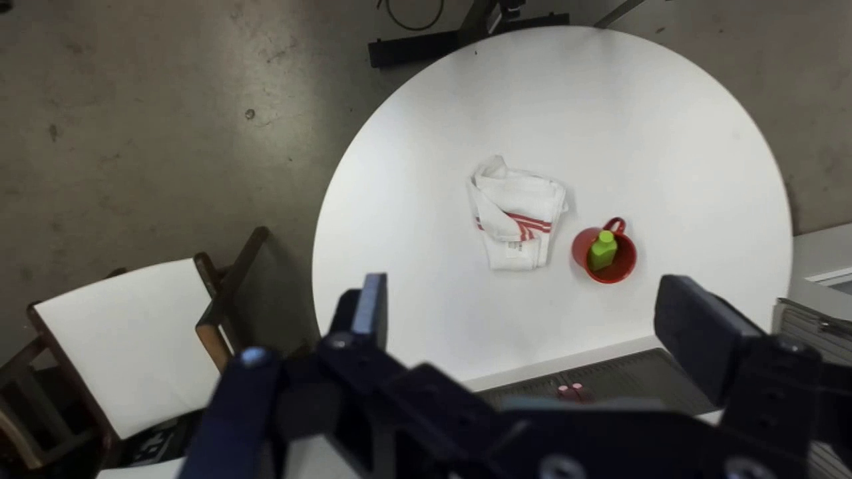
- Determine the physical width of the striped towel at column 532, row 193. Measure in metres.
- 0.16 metres
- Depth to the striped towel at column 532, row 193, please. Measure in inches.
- 33 inches
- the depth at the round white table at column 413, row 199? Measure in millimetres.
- 879 millimetres
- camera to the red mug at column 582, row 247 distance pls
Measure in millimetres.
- 867 millimetres
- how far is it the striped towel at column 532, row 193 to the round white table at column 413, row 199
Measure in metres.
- 0.21 metres
